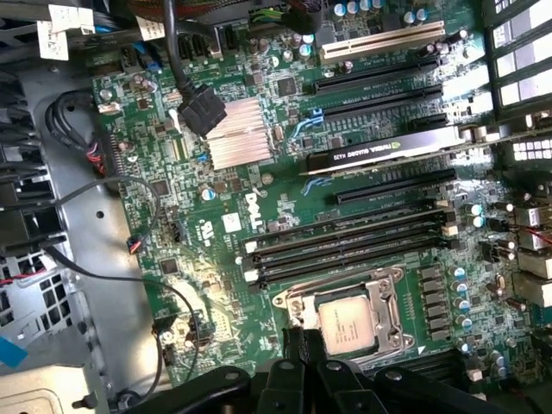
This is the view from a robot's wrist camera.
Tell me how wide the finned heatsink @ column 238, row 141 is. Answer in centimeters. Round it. 4 centimeters
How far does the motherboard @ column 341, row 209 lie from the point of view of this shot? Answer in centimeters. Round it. 26 centimeters
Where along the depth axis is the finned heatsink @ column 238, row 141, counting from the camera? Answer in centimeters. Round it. 24 centimeters
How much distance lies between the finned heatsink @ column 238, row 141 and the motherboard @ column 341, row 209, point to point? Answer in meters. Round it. 0.09 meters
